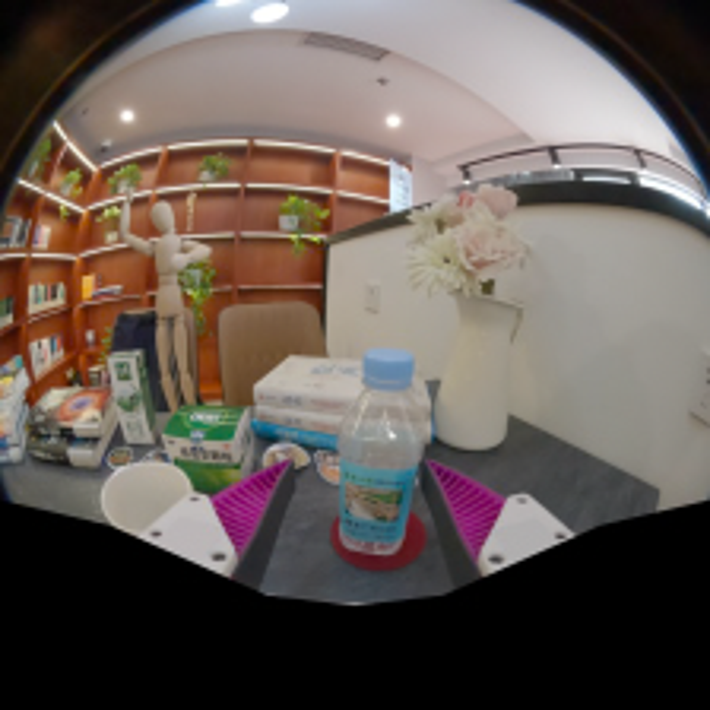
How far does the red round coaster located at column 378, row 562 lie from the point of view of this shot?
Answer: Depth: 0.18 m.
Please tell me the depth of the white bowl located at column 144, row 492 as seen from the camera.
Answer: Depth: 0.14 m.
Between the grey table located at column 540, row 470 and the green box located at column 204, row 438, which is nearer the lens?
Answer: The green box, by the look of it.
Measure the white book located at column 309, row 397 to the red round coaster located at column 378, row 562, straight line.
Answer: That's roughly 0.21 m.
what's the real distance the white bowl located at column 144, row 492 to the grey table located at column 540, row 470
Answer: It comes to 0.43 m.
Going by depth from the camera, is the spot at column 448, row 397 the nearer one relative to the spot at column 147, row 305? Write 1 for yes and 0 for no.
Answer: 1
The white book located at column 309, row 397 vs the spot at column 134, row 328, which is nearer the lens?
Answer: It looks like the white book located at column 309, row 397 is nearer.
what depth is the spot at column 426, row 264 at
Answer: Roughly 0.31 m from the viewpoint.
